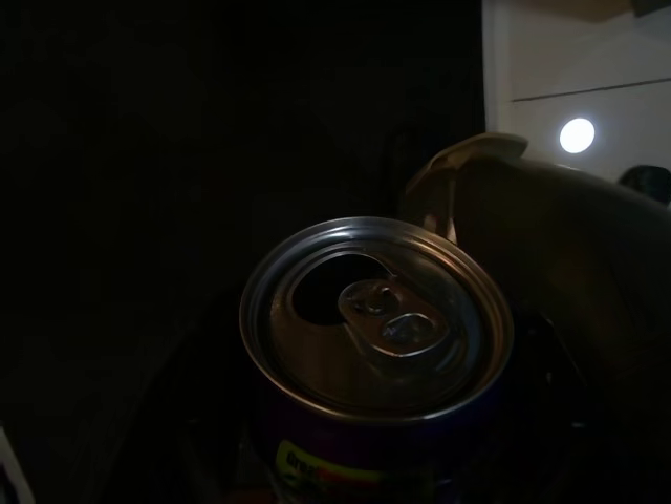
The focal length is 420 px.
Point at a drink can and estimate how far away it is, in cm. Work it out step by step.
Pixel: (376, 328)
Edge pixels: (253, 360), (506, 360)
Apparent size = 506 - 253 = 253 px
Actual size ≈ 4.3 cm
Depth = focal length × actual size / apparent size = 420 × 4.3 / 253 = 7.1 cm
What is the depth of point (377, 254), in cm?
8.9
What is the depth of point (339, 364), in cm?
7.2
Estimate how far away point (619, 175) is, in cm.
53.5
